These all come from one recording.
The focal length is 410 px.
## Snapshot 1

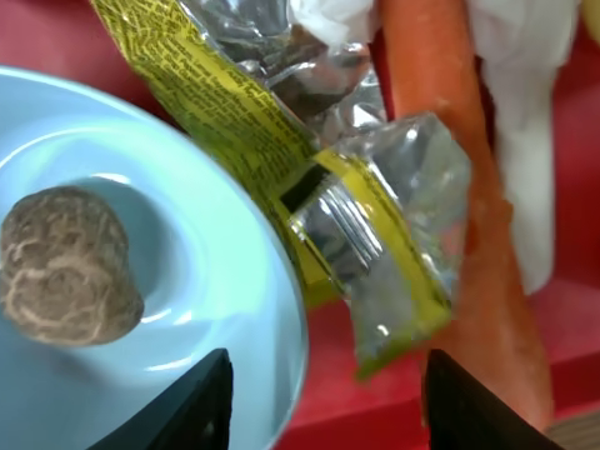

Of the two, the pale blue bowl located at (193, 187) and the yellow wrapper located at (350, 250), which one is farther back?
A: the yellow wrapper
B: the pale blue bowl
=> B: the pale blue bowl
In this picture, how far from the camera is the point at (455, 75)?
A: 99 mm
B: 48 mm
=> A: 99 mm
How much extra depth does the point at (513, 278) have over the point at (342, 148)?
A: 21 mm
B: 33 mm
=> A: 21 mm
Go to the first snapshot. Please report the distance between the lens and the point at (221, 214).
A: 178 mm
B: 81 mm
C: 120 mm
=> C: 120 mm
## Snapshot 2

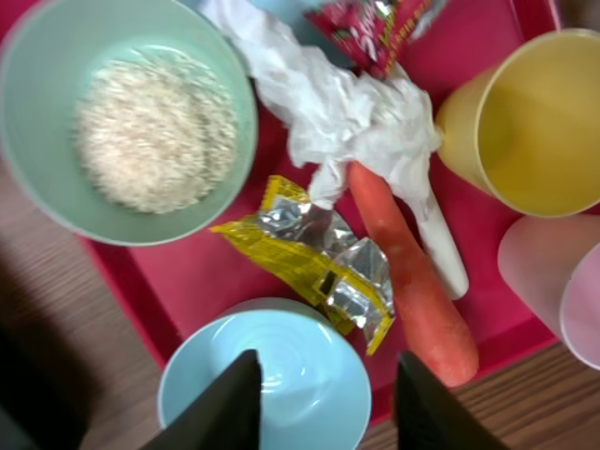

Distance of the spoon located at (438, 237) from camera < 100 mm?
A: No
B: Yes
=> A: No
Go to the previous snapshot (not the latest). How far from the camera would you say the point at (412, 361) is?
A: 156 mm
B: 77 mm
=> A: 156 mm
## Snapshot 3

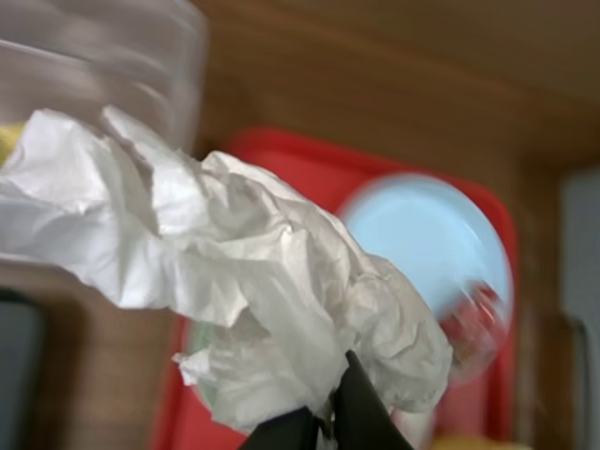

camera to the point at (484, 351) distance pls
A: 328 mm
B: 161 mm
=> A: 328 mm
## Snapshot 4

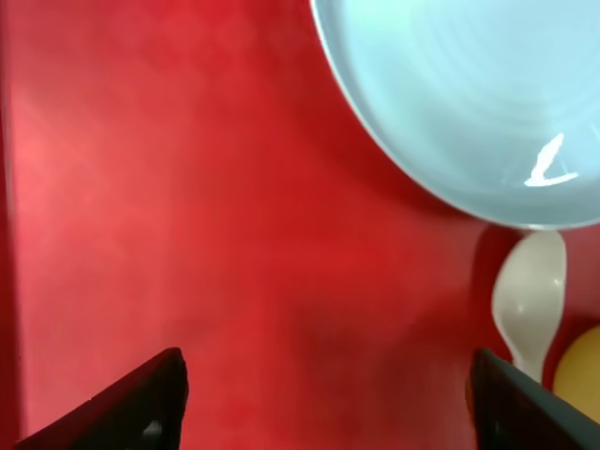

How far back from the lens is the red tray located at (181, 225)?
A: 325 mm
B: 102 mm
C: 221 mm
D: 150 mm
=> D: 150 mm
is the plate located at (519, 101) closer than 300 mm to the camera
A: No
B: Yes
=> B: Yes
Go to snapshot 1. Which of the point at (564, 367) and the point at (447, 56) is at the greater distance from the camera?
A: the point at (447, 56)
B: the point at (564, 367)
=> B: the point at (564, 367)
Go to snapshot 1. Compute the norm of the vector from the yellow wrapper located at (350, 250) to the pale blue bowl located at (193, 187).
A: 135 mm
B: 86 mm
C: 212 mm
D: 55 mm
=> D: 55 mm
